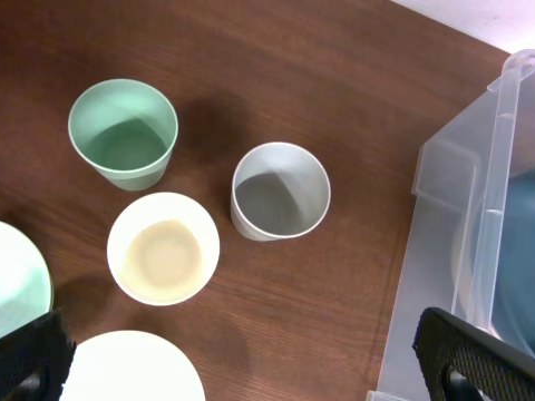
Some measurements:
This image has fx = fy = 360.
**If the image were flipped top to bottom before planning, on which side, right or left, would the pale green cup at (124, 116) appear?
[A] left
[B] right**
[A] left

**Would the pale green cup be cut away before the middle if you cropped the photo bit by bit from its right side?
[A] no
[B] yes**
[A] no

